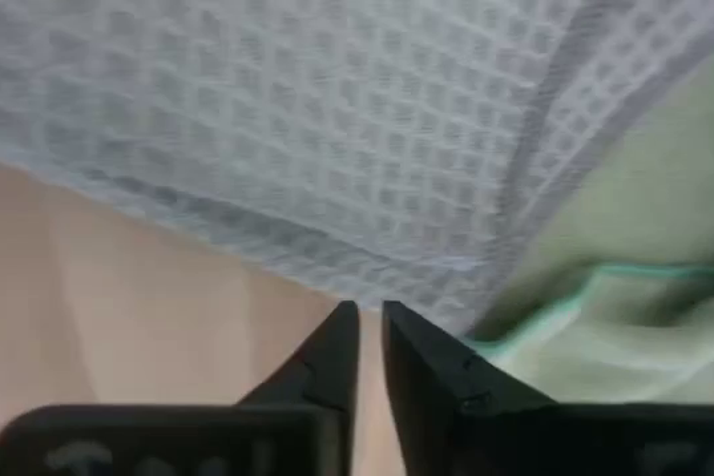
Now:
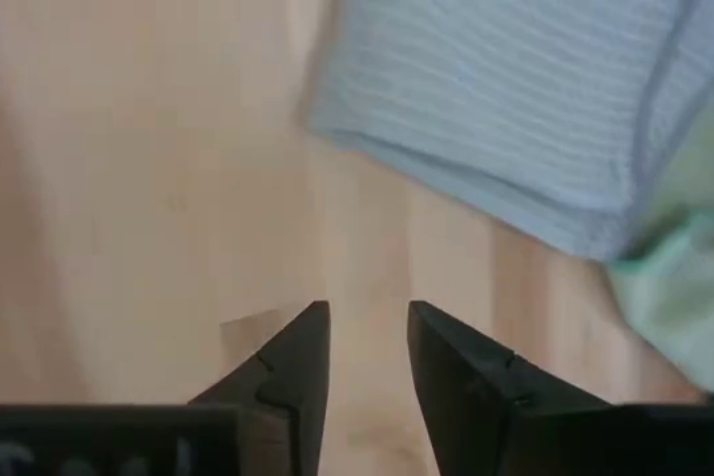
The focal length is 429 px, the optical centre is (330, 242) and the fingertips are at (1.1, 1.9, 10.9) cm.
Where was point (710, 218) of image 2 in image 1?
[615, 276]
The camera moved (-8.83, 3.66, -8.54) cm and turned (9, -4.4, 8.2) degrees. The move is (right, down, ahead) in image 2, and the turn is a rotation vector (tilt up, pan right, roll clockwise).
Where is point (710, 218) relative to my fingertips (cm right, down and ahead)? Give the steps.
Match in image 1: (615, 276)
Lens distortion: small
Without the rotation = (615, 276) rotated by (-9, 4.4, -8.2) degrees = (678, 302)
Parallax in y = 302 - 218 = 84 px
Pixels from centre = 302 - 242 = 60 px
Depth = (focal length * move down - pixels from centre * move ahead) / parallax = (429 * 3.66 - 60 * (-8.54)) / 84 = (1570.14 - (-512.4)) / 84 = 2082.54 / 84 = 24.8 cm
Right of the camera ~ 22.3 cm
Down from the camera ~ -1.4 cm
Offset = (right, down, depth) - fingertips = (22.3, -1.4, 24.8) - (1.1, 1.9, 10.9) = (21.2, -3.3, 13.9) cm
Between the fingers? no
